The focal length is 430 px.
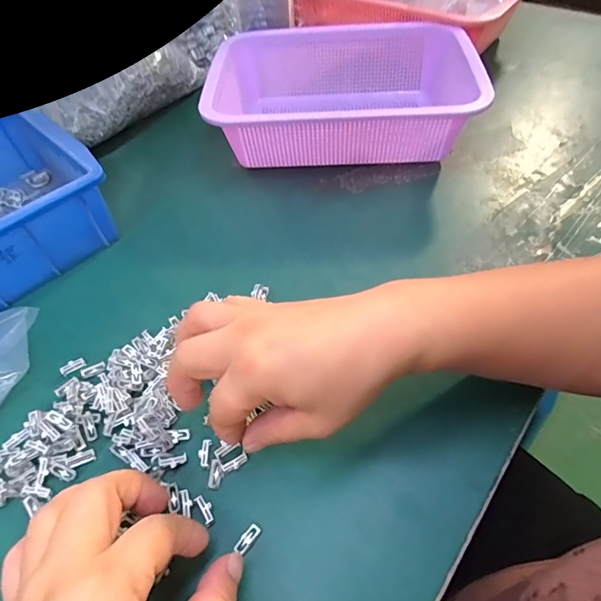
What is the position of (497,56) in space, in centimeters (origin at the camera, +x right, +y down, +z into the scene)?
(25.7, -31.9, 56.0)

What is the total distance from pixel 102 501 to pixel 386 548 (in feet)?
0.481

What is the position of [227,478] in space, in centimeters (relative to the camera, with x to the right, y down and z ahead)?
(-4.5, 10.8, 26.0)

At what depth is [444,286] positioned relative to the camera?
0.229 m

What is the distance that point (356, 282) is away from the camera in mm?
347

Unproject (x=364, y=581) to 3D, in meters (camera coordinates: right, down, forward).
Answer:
(0.033, 0.145, 0.221)

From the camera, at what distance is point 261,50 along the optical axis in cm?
48.6

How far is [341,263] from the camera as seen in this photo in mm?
358

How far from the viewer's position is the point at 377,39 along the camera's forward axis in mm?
475

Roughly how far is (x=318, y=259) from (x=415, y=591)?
0.772 feet

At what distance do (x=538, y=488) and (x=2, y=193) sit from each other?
0.645 metres

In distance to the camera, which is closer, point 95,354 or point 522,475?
point 95,354

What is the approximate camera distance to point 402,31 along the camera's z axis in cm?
46.4

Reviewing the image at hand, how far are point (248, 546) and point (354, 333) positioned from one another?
132 millimetres

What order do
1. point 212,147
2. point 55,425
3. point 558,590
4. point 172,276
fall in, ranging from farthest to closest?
point 212,147
point 172,276
point 55,425
point 558,590

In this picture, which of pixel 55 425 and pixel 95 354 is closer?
pixel 55 425

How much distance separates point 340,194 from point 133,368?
9.67 inches

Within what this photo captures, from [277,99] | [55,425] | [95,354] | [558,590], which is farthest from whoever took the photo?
[277,99]

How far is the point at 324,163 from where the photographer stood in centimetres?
43.2

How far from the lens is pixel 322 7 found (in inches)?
20.83

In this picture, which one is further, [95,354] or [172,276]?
[172,276]

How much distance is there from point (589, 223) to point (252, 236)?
0.958 feet

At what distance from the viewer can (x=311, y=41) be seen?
0.484m
